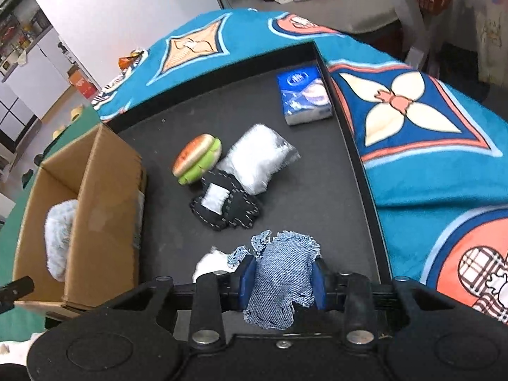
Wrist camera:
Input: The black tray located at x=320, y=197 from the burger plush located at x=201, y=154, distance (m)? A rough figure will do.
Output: 0.13
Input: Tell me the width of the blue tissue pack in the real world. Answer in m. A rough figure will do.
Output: 0.05
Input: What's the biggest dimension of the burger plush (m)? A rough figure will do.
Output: 0.06
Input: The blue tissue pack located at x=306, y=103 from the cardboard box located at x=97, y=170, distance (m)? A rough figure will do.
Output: 0.23
